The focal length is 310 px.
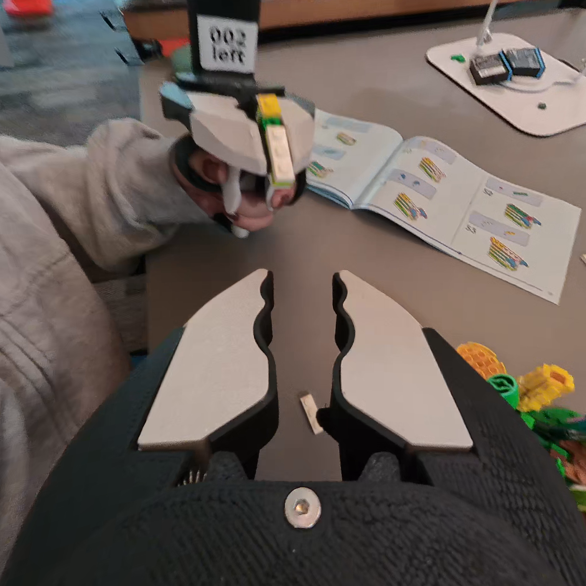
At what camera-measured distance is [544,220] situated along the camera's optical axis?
0.948ft

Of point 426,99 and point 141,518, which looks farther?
point 426,99

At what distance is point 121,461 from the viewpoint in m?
0.062

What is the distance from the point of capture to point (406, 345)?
0.086 m

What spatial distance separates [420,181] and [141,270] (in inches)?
11.55

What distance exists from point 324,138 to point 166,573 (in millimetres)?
379

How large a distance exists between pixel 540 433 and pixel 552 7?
0.754m

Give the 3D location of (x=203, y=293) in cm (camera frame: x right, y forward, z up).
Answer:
(-7.4, 26.2, 0.0)

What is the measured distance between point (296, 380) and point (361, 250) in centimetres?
13.1

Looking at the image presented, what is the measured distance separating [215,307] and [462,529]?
83mm

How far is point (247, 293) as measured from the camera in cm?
11.1

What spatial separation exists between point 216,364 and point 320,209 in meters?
0.250

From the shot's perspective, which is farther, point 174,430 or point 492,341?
point 492,341

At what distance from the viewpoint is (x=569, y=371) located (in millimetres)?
218

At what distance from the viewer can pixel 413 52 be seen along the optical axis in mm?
457

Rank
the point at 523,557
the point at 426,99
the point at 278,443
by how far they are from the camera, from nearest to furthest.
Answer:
the point at 523,557
the point at 278,443
the point at 426,99

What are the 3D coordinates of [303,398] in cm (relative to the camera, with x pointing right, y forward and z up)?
(0.8, 21.3, -7.3)

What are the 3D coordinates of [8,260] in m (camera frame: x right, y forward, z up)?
(-0.179, 0.204, 0.020)

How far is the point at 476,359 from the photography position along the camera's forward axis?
0.196 meters

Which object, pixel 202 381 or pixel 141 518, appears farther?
pixel 202 381

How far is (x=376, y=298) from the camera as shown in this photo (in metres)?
0.106

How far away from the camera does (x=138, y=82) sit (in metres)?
1.825

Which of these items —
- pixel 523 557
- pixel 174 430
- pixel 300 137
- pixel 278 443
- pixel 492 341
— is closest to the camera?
pixel 523 557
